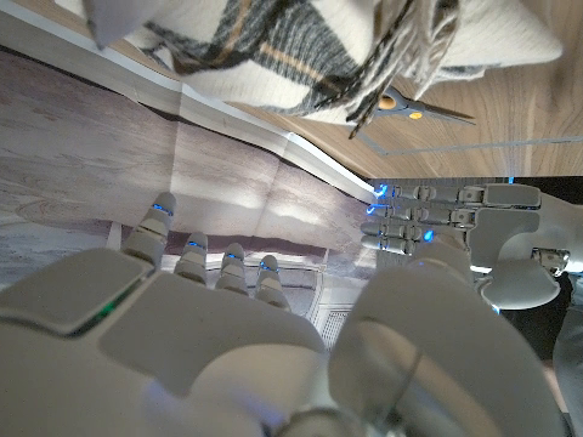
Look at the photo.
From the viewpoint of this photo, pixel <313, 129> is 0.542 meters away.
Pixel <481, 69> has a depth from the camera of 0.193 meters.
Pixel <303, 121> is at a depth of 0.514 meters.
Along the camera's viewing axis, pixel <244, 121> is 0.507 meters out.
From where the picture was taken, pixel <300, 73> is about 0.167 meters away.
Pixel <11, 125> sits 0.289 meters from the camera.
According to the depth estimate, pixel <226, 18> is 0.118 meters from the camera.
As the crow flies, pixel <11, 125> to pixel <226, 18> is 0.338 meters.
